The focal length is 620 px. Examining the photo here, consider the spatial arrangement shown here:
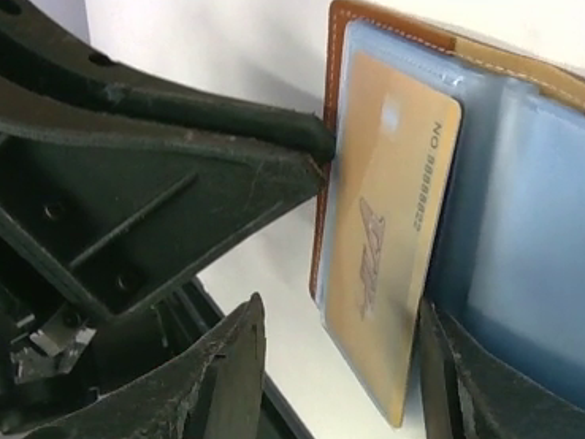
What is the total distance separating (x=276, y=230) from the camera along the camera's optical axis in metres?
0.267

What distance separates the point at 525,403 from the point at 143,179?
12.9 centimetres

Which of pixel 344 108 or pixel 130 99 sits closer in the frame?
pixel 344 108

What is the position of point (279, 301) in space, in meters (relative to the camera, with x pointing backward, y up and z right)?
(-0.279, -0.037, -0.005)

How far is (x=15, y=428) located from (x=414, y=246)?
365 mm

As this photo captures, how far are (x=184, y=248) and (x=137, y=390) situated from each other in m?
0.097

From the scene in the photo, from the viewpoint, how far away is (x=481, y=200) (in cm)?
12.7

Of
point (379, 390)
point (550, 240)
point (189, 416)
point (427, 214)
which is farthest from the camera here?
point (379, 390)

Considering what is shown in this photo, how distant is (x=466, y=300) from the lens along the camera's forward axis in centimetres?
13.4

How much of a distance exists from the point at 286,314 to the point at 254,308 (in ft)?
0.437

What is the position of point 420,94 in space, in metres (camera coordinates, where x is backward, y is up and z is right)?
(-0.135, 0.027, 0.028)

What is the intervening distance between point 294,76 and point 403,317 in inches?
4.19

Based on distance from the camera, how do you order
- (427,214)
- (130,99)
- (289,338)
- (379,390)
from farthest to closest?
(289,338) > (130,99) > (379,390) > (427,214)

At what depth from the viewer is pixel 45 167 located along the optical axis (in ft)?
0.612

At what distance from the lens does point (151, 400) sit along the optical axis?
9.2 centimetres

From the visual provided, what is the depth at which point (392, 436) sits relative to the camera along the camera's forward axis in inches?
8.08

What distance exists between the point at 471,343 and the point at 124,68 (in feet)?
0.474

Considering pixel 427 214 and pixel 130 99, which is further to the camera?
pixel 130 99

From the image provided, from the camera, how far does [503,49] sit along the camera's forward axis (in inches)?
5.00

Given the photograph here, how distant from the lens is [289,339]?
0.277 metres

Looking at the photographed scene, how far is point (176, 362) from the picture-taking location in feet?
0.357

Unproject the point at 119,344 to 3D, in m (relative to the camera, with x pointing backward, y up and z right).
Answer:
(-0.455, -0.089, -0.121)

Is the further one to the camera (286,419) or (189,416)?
(286,419)
